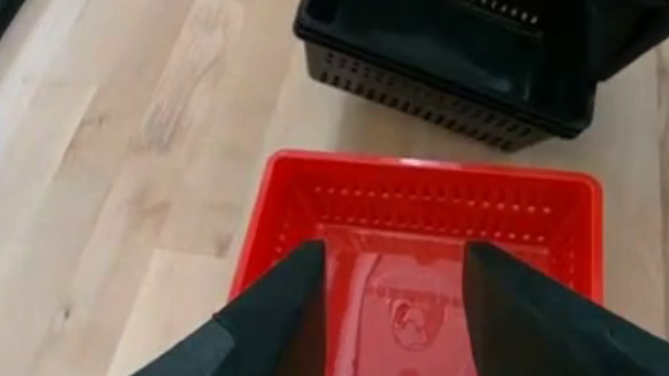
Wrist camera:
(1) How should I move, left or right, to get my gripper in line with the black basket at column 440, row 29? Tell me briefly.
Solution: Right.
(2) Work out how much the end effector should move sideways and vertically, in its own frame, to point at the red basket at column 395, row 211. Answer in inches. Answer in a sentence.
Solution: It's 0.7 inches right and 2.8 inches down in the gripper's frame.
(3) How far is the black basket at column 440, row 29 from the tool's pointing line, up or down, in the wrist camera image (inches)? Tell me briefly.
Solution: 0.4 inches up.
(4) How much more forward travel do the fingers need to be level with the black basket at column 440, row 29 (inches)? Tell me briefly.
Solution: Looks like 11.0 inches.
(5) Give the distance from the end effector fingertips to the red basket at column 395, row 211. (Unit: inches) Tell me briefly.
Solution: 8.0 inches away.
